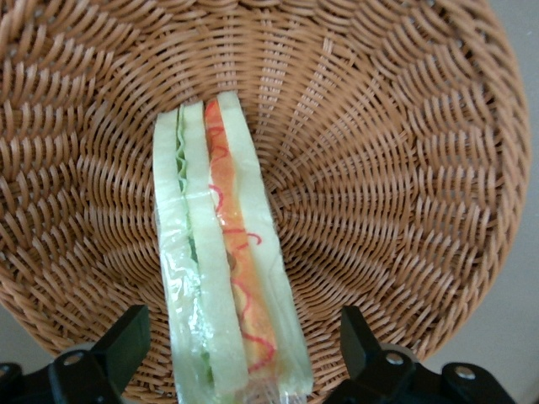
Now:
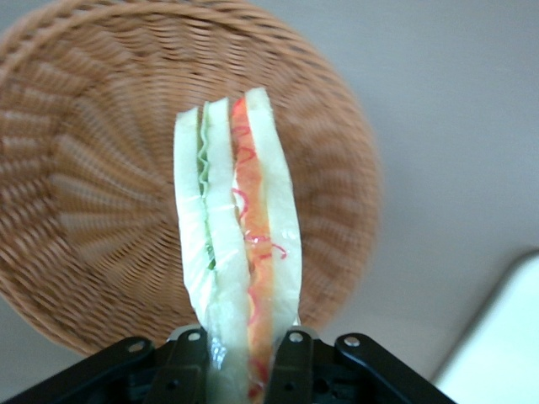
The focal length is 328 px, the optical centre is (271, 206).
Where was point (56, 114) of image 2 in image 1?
[92, 78]
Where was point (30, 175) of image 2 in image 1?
[54, 157]
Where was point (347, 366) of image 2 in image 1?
on the gripper
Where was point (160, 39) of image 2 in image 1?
out of view
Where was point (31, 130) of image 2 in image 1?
[59, 98]
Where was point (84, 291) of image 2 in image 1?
[112, 306]
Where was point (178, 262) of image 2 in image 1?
hidden
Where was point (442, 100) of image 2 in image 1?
out of view
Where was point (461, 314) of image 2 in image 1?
out of view
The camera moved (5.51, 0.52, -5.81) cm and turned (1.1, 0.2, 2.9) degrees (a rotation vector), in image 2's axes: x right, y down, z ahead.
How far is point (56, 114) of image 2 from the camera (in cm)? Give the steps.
Match in image 1: (92, 78)
Lens distortion: small
With the camera's turn undone = (92, 78) rotated by (-1.1, -0.2, -2.9) degrees = (86, 94)
Disparity in x = 86 - 56 = 30 px
Pixels from centre = 86 - 271 = -185 px
Depth = (focal length × move right - pixels from centre × move ahead) / disparity = (328 × 5.51 - (-185) × (-5.81)) / 30 = (1807.28 - 1074.85) / 30 = 732.43 / 30 = 24.4 cm
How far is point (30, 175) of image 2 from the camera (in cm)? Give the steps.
Match in image 1: (54, 157)
Lens distortion: small
With the camera's turn undone = (54, 157) rotated by (-1.1, -0.2, -2.9) degrees = (51, 174)
Disparity in x = 51 - 30 = 21 px
Pixels from centre = 51 - 271 = -220 px
Depth = (focal length × move right - pixels from centre × move ahead) / disparity = (328 × 5.51 - (-220) × (-5.81)) / 21 = (1807.28 - 1278.2) / 21 = 529.08 / 21 = 25.2 cm
